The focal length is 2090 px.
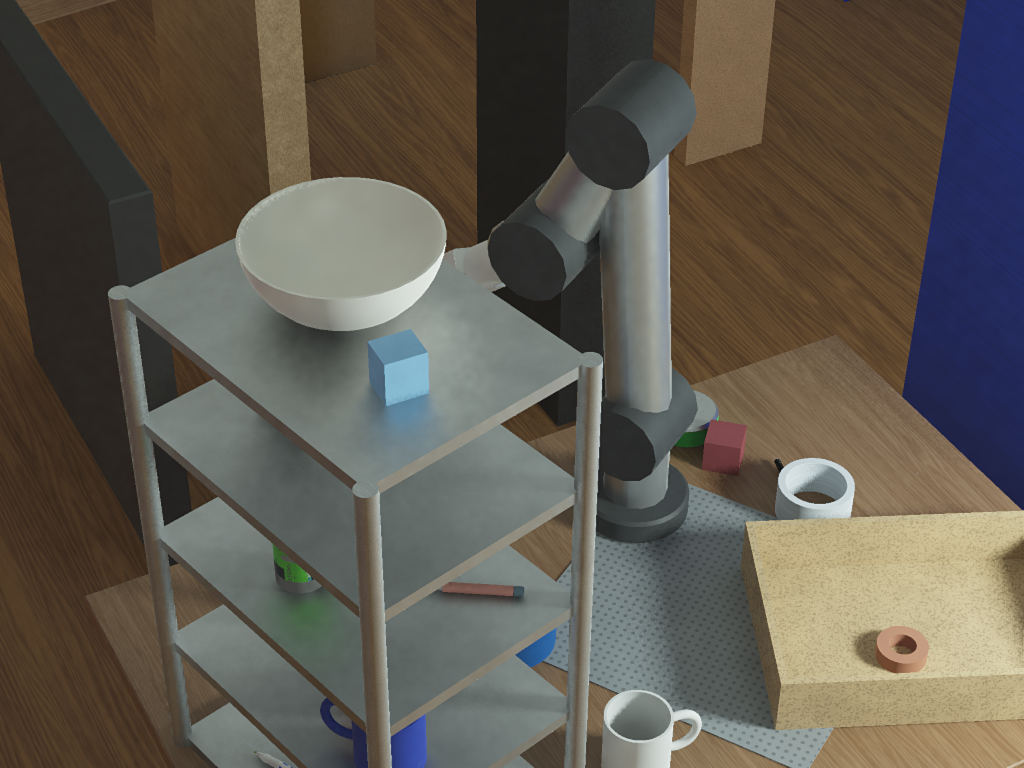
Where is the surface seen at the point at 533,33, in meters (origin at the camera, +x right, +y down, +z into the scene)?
(0.036, -0.588, 3.504)

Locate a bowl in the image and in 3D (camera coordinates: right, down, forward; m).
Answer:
(341, 251), at (-0.159, -0.124, 1.952)

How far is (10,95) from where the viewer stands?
11.581 feet

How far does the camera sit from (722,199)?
4.515 metres

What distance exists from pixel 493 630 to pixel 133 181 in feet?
4.559

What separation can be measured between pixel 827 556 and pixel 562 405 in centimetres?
141.7

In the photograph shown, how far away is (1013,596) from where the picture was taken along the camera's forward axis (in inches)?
98.09

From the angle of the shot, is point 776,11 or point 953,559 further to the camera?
point 776,11

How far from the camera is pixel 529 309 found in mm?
3874

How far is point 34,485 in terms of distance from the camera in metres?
3.792

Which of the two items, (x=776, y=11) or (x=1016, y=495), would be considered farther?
(x=776, y=11)

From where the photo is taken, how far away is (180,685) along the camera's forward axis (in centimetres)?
224.8

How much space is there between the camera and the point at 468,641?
200.1 cm

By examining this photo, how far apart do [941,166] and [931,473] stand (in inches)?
16.98

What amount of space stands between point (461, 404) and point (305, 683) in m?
0.494

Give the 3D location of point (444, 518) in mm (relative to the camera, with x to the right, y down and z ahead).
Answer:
(-62, 123, 1912)

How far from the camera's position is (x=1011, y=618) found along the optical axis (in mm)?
2463

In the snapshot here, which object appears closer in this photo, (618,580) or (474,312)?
(474,312)
